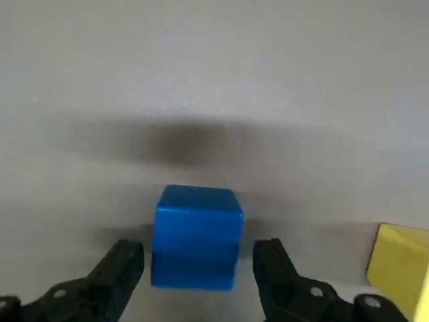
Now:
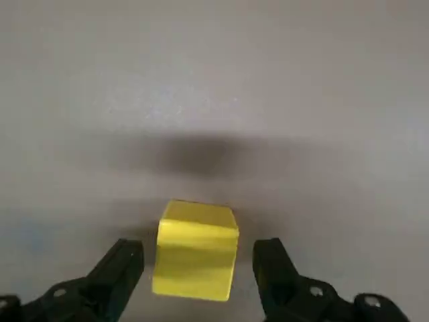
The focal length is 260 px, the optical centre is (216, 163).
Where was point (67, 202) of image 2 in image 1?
[283, 225]
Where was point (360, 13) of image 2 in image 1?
out of view
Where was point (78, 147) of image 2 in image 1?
[301, 170]
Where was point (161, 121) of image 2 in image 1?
[384, 146]
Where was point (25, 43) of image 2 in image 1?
[263, 63]
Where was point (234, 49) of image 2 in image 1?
out of view
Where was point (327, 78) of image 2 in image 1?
out of view
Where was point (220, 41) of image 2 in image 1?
out of view
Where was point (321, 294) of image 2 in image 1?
on the gripper
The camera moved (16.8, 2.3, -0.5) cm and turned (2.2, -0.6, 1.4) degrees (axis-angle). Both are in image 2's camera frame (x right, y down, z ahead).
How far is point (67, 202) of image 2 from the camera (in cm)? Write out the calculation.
Same point in image 1: (283, 225)
Lens distortion: small
With the camera's turn undone = (283, 225) rotated by (-2.2, 0.6, -1.4) degrees = (288, 234)
Shift in x = 288 - 67 = 221 px
Pixels from centre = 288 - 216 = 72 px
Depth = (focal length * move right - pixels from centre * move ahead) / shift = (260 * 16.8 - 72 * (-0.5)) / 221 = (4368 - (-36)) / 221 = 4404 / 221 = 19.9 cm
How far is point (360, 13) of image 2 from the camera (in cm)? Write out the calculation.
Same point in image 1: out of view, so can't triangulate
Depth: about 19.4 cm
